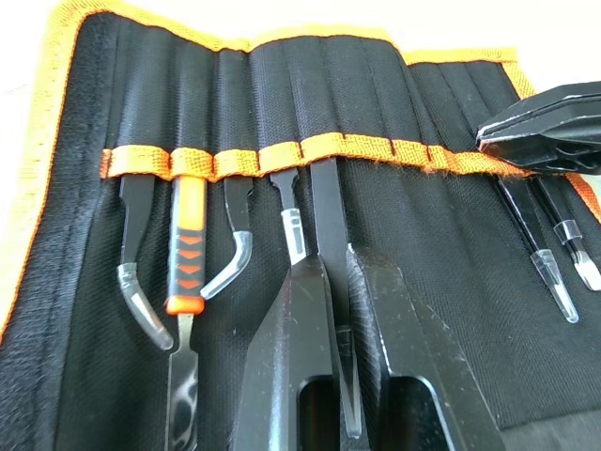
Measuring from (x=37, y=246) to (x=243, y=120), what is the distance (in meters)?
0.074

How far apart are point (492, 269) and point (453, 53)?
0.117 metres

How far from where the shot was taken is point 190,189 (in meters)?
0.114

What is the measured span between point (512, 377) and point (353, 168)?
0.267ft

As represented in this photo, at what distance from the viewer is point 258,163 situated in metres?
0.124

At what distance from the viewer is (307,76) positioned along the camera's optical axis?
14.2 cm

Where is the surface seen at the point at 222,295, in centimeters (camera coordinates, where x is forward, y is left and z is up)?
(10.5, 2.2, -2.0)

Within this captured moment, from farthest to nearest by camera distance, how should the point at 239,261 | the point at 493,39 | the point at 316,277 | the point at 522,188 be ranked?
the point at 493,39
the point at 522,188
the point at 239,261
the point at 316,277

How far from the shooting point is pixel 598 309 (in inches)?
5.03

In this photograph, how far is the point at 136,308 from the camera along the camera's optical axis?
0.311 feet

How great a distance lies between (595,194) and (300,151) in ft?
0.415

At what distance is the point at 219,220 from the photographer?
115 mm

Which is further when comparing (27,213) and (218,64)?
(218,64)

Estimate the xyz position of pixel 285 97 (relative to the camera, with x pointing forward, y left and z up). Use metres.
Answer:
(0.137, 0.005, 0.047)

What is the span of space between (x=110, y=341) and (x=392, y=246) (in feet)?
0.274

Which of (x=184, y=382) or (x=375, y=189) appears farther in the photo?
(x=375, y=189)

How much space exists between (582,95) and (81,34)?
172 millimetres

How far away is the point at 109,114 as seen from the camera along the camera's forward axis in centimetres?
11.8

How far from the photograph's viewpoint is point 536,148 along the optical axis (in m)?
0.131

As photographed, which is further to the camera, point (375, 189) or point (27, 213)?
point (375, 189)

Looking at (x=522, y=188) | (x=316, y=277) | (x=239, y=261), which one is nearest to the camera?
(x=316, y=277)

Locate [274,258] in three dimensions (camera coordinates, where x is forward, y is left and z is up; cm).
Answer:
(11.2, 0.8, -1.0)

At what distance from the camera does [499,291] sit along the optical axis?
0.404 feet
